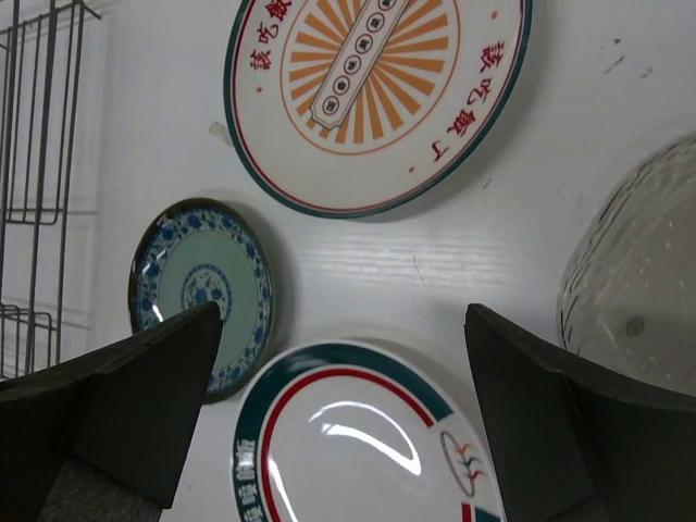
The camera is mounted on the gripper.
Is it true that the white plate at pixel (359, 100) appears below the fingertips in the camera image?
No.
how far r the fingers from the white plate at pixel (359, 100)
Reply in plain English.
16.7 centimeters, roughly.
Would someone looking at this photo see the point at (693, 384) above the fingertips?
No.
